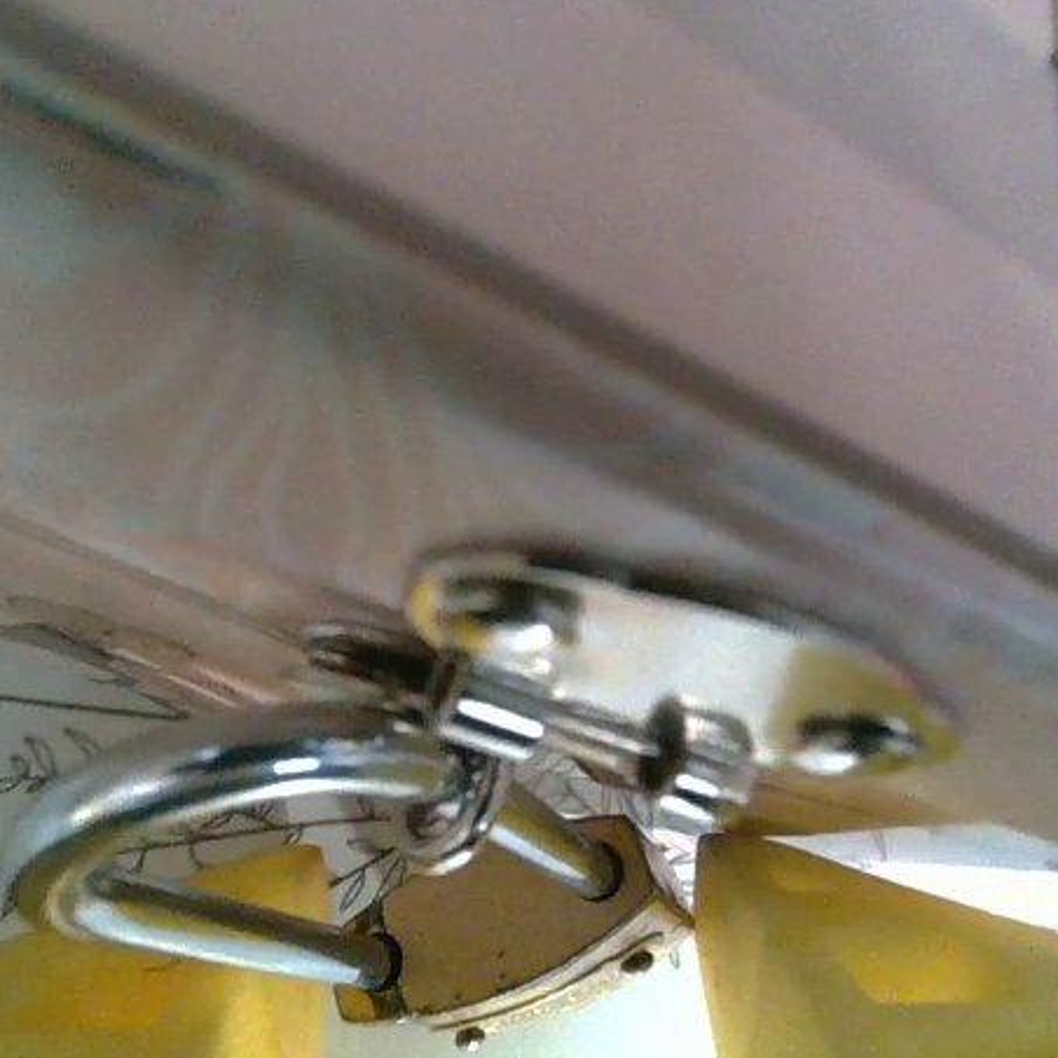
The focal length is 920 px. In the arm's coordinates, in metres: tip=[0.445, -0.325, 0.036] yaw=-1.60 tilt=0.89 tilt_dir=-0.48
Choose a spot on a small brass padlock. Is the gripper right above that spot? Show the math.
Small brass padlock: at (490, 928)
Spot straight below the gripper: (512, 885)
Error right in the image ≈ -0.003 m
Error up in the image ≈ -0.004 m
Image right, in the arm's axes = (cos(yaw), sin(yaw)) = (cos(-1.60), sin(-1.60)) = (-0.029, -1.000)
Image up, in the arm's axes = (-sin(yaw), cos(yaw)) = (1.000, -0.029)
Move = error right × image right + error up × image up = -0.003 × (-0.029, -1.000) + (-0.004) × (1.000, -0.029) = (-0.004, 0.003) m
New position = tip + move = (0.445, -0.325) + (-0.004, 0.003) = (0.441, -0.322) m
Length of the move = √((-0.004)² + 0.003²) = 0.005 m
Lined up (within 0.02 m)? 0.005 < 0.02, so yes
